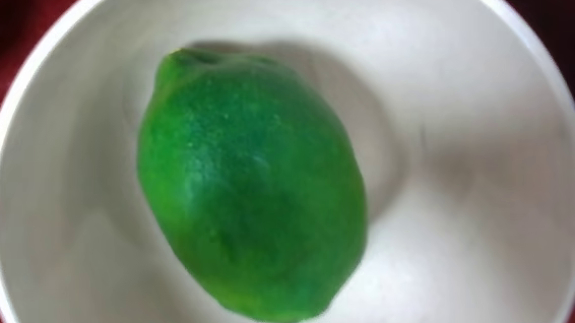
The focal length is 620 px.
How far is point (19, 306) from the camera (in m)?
0.162
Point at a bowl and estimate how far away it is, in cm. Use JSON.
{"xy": [453, 238], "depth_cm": 21.2}
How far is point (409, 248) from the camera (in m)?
0.223
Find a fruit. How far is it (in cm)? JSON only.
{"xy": [252, 181], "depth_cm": 16.2}
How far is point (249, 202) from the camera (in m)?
0.163
